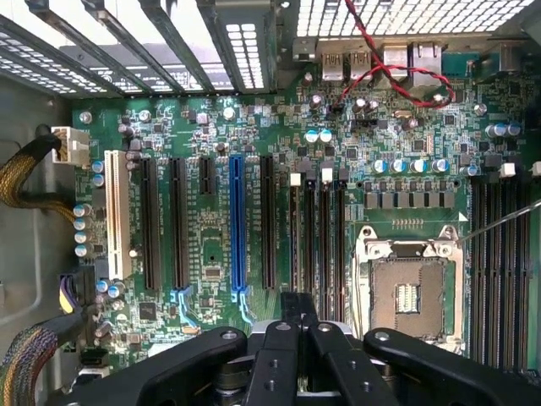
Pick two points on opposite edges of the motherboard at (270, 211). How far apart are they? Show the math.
Physical span: about 29.4 cm
Edge pixels: (76, 212), (511, 211)
Span in pixels = sqrt((511 - 76)^2 + (212 - 211)^2) = 435 px
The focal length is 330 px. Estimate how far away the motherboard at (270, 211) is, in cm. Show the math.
Distance = focal length * physical span / span in pixels = 330 * 29.4 / 435 = 22.3 cm
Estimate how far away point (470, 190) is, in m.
0.227
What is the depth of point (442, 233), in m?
0.228
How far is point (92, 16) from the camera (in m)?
0.125
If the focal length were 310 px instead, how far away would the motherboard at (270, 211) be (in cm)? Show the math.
Distance = focal length * physical span / span in pixels = 310 * 29.4 / 435 = 21.0 cm
